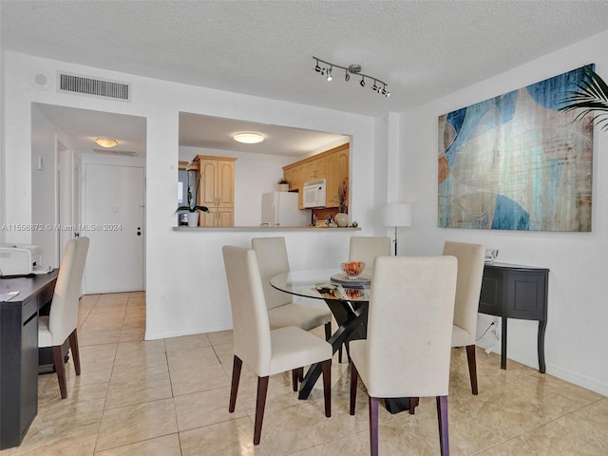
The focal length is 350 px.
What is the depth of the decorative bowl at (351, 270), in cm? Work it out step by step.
Endpoints: (341, 268), (364, 268)
Real size ~ 16.4 cm
Apparent size = 364 - 341 = 23 px
Distance from the camera = focal length * real size / apparent size = 350 * 16.4 / 23 = 249.6 cm
